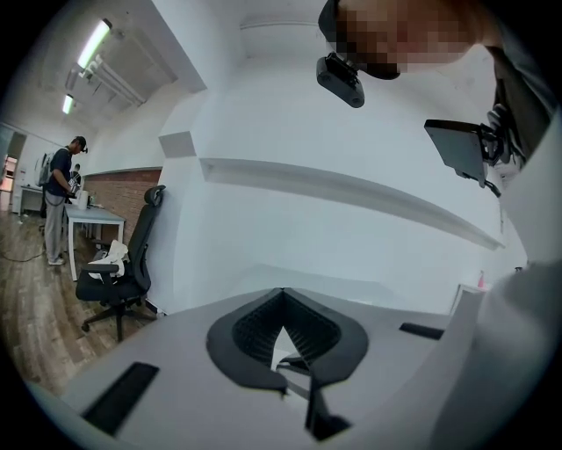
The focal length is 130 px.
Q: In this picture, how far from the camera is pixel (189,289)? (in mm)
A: Pixel (189,289) sits about 1041 millimetres away.
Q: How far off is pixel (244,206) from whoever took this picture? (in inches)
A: That's 42.1 inches.
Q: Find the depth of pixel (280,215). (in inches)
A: Depth: 41.1 inches.
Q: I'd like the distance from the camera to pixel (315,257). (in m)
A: Maybe 1.009 metres.
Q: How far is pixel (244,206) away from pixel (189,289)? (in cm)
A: Looks like 96.3 centimetres.
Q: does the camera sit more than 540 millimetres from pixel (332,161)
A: Yes
